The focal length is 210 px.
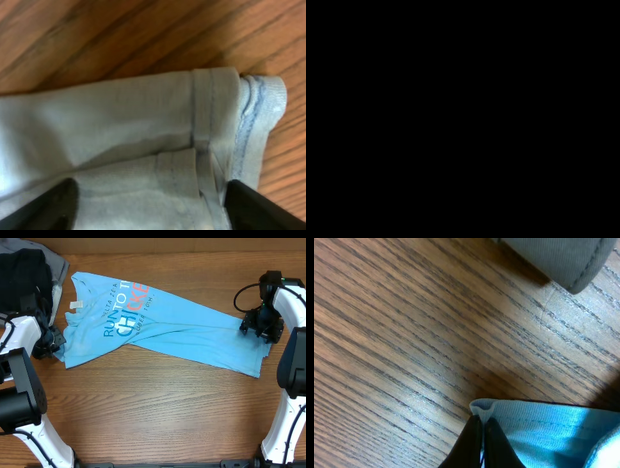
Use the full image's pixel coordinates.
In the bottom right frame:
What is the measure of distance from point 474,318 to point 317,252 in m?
0.067

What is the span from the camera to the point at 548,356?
8.5 cm

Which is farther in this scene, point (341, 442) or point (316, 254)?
point (341, 442)

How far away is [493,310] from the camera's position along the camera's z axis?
0.272ft

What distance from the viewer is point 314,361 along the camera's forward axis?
0.101 meters

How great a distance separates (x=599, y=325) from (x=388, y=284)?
87 mm

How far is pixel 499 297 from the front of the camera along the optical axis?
8.1cm

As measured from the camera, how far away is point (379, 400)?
10.2cm

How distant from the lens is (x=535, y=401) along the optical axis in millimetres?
91

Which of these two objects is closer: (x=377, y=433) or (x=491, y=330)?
(x=491, y=330)

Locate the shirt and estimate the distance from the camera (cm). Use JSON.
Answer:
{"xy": [553, 429], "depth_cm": 9.0}

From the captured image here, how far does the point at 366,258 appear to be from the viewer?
8.5 centimetres

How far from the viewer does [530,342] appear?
84mm

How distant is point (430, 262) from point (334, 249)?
3.9cm

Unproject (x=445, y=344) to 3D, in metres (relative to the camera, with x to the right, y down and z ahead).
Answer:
(-0.009, -0.003, 0.090)

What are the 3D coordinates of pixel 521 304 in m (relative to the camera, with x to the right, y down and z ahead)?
(0.022, -0.019, 0.081)

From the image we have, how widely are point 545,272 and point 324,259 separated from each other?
8.6cm
